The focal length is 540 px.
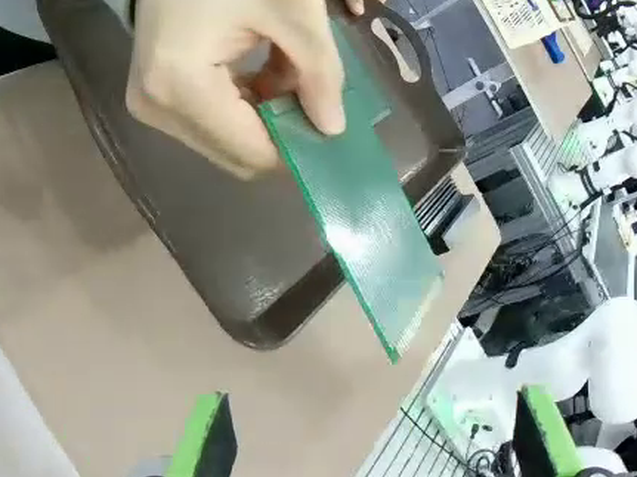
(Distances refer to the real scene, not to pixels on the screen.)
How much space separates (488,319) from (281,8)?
244.6 centimetres

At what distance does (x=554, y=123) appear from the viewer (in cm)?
173.2

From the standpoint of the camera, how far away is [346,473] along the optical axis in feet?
2.00

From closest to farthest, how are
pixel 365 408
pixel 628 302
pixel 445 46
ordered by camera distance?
pixel 365 408 < pixel 628 302 < pixel 445 46

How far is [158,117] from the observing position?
22.6cm

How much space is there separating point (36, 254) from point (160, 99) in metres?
0.31

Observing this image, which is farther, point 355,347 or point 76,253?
point 355,347

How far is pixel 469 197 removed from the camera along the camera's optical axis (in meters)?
0.96

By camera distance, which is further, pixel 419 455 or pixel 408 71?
pixel 419 455

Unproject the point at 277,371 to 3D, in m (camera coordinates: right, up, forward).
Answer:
(-0.048, -0.150, 0.590)

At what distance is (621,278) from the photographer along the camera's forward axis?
2.04 m

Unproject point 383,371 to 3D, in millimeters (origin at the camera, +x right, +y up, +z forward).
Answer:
(87, -183, 713)

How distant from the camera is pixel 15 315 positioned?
41.3 centimetres

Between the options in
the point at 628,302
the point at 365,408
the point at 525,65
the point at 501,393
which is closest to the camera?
the point at 365,408

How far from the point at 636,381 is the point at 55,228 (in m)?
0.85

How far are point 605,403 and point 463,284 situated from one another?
333 millimetres

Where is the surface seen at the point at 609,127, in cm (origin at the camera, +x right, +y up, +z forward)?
(152.6, 59.1, 247.8)

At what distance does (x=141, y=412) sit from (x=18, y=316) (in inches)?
5.66

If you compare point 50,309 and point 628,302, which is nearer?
point 50,309

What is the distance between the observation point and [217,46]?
0.22 m

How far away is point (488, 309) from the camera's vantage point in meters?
2.28

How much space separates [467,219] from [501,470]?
556 millimetres

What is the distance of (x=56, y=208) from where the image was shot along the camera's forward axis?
0.47 meters
